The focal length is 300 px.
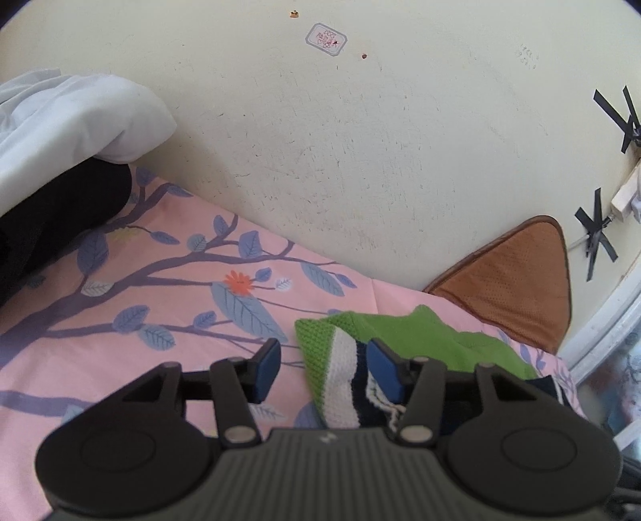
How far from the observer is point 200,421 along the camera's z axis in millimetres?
130

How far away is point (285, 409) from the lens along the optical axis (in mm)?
164

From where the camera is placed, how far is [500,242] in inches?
13.53

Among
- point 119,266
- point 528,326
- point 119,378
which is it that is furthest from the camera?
point 528,326

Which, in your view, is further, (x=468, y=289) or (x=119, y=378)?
(x=468, y=289)

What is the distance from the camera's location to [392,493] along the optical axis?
42mm

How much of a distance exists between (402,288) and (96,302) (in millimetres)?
313

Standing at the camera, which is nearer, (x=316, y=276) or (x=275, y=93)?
(x=275, y=93)

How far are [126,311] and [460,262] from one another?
0.36 m

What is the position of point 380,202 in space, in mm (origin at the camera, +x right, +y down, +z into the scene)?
(55, -78, 310)

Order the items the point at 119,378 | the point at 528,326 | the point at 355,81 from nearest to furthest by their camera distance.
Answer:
1. the point at 119,378
2. the point at 355,81
3. the point at 528,326

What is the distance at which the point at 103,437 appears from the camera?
0.05 metres

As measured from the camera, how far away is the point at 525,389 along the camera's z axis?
71 mm

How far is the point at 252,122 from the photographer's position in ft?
0.82

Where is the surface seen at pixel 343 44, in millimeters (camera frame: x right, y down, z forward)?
(14, -207, 211)

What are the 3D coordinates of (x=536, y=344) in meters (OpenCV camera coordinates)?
(0.387, 0.126, 0.450)

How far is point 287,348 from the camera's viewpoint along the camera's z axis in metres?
0.20

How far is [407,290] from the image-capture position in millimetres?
355

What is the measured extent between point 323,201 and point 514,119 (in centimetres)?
23.9

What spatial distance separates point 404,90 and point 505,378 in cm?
26.3

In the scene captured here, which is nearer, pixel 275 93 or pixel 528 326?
pixel 275 93

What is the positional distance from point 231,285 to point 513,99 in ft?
1.13

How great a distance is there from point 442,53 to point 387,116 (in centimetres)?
9.2
